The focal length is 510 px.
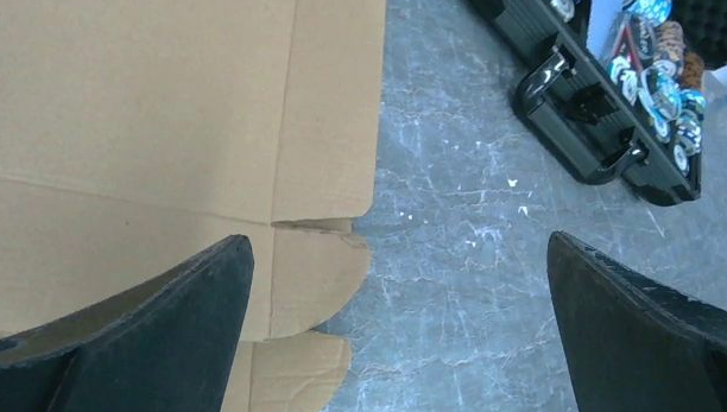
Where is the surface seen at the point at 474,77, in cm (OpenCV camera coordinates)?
(9.3, -10.8, 42.0)

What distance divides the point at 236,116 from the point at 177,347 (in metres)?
0.190

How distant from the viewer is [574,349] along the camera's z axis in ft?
0.405

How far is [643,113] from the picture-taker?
46.0cm

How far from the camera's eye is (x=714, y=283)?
59.8 centimetres

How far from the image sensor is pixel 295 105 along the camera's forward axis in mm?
295

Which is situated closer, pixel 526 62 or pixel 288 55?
pixel 288 55

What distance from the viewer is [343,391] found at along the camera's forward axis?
0.961ft

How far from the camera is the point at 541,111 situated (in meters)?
0.429

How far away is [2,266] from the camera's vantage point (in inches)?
8.27

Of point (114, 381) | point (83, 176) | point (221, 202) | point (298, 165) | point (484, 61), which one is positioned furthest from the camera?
point (484, 61)

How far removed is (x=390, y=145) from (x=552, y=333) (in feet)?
0.665

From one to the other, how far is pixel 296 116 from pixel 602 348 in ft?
0.734

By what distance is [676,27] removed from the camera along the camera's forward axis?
53.8 cm

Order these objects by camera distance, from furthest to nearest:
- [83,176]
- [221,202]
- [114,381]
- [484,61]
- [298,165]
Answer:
[484,61] > [298,165] > [221,202] > [83,176] > [114,381]

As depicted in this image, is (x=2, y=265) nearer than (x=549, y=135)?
Yes

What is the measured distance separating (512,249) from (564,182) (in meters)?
0.109

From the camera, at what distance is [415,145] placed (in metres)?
0.365

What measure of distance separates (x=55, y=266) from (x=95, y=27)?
0.111 m

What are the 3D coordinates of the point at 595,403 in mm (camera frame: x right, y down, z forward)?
(51, 43, 110)

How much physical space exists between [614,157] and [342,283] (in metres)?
0.315

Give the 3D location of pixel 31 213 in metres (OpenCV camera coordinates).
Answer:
(-0.134, 0.003, 0.219)

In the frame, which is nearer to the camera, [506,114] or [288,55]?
[288,55]
